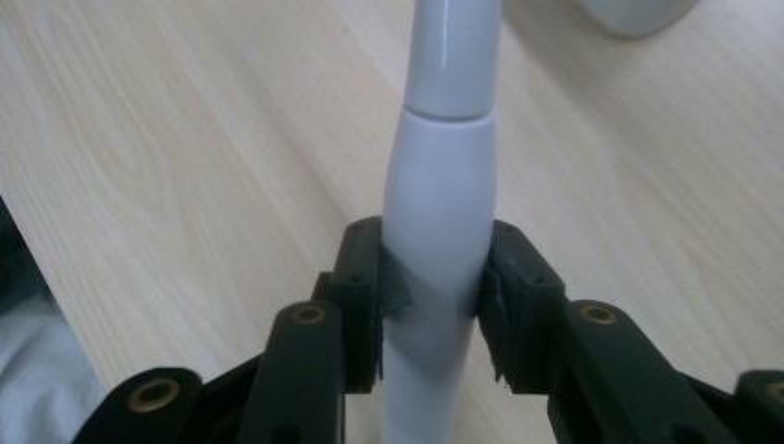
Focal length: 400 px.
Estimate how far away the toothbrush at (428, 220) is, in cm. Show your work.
True size ≈ 2.2 cm
Opposite edges: (384, 217), (491, 225)
Size in pixels = √((491 - 384)² + (225 - 217)²) = 107 px
Depth = focal length × true size / size in pixels = 400 × 2.2 / 107 = 8.2 cm
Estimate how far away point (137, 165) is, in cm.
20.2
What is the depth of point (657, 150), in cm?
19.4
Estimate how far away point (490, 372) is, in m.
0.179
